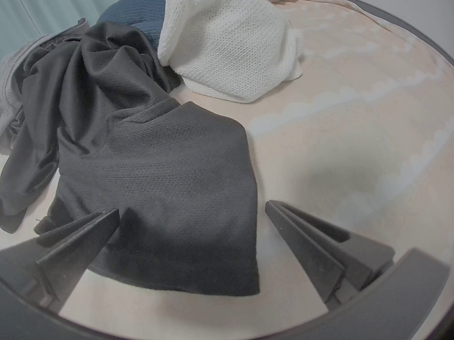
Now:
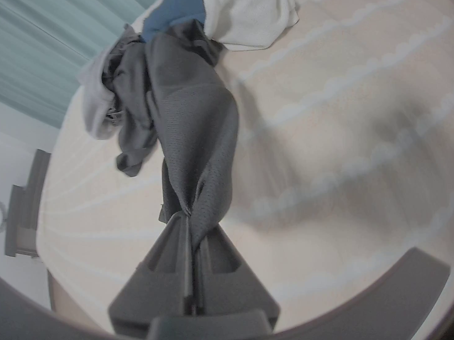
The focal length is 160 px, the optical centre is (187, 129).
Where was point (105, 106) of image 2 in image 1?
[10, 115]
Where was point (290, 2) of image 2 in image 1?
[298, 45]
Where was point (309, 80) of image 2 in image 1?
[316, 188]
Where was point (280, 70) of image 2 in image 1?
[267, 152]
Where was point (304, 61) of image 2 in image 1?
[311, 146]
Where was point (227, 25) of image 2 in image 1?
[196, 47]
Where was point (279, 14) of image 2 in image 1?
[282, 56]
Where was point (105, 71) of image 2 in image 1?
[24, 68]
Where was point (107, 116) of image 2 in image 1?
[10, 128]
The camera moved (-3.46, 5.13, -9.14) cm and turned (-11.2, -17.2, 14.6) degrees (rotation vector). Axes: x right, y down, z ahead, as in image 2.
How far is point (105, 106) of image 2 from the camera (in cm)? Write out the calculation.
Same point in image 1: (10, 115)
Lens distortion: too large to triangulate
Estimated depth ≈ 32.4 cm
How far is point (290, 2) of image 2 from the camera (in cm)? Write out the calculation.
Same point in image 1: (298, 45)
Lens distortion: too large to triangulate
Estimated depth ≈ 16.2 cm
